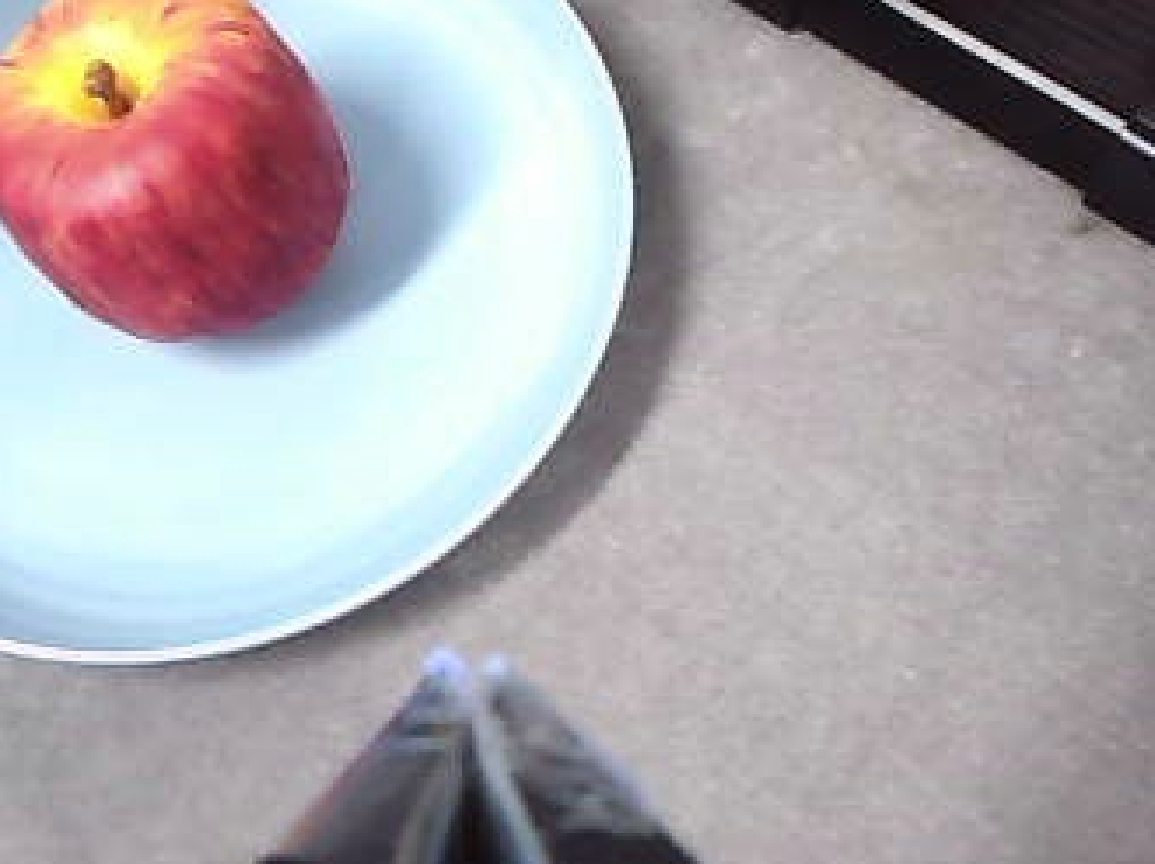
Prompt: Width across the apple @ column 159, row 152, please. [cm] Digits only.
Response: 6.4

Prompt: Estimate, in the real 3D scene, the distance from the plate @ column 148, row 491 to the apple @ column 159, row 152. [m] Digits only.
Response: 0.079

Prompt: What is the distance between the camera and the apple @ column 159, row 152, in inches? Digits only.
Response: 11.6

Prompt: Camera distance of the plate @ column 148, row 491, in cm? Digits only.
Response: 33.6

